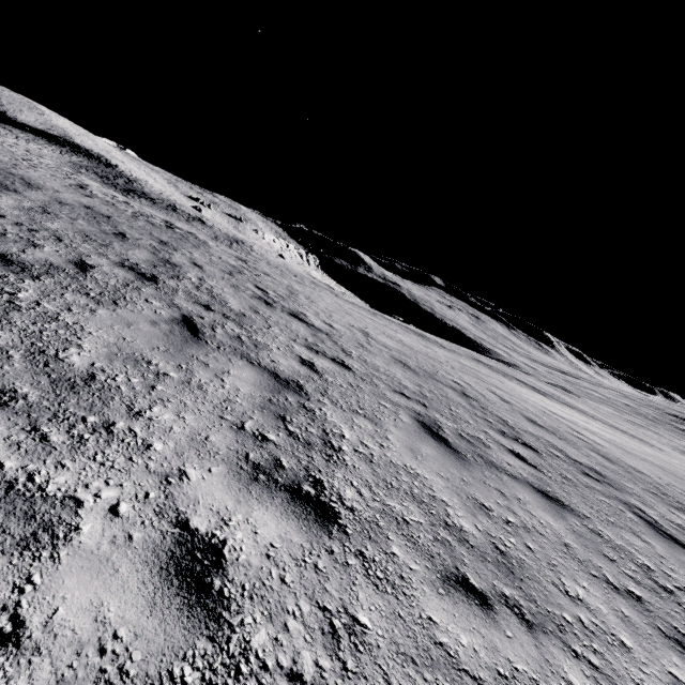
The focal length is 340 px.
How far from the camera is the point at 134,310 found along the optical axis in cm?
489

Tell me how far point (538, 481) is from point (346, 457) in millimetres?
3630

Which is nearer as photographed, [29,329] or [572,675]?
[572,675]

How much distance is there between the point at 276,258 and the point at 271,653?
7258cm

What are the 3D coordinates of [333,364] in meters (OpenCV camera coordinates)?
(-0.17, 0.42, 6.56)

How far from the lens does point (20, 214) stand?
6938mm

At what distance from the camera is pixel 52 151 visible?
65.5 metres

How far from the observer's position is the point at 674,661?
2836 mm

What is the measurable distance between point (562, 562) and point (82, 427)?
4.59 metres

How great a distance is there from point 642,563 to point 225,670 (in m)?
5.20

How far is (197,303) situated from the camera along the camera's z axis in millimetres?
6461

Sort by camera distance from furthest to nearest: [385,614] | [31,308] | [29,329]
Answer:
[31,308], [29,329], [385,614]

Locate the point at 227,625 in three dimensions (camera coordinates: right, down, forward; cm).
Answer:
(-57, 140, 169)

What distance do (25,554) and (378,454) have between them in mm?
3096

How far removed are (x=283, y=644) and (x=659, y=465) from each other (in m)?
16.3

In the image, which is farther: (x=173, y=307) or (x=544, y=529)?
(x=173, y=307)

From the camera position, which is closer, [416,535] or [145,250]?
[416,535]

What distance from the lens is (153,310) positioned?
17.0 feet

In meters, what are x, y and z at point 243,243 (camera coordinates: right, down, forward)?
(-18.99, -18.99, 65.69)

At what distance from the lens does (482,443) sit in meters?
5.91

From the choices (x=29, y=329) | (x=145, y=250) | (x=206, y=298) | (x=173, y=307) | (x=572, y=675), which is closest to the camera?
(x=572, y=675)

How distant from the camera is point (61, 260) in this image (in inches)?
218

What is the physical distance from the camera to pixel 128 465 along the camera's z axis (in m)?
2.38
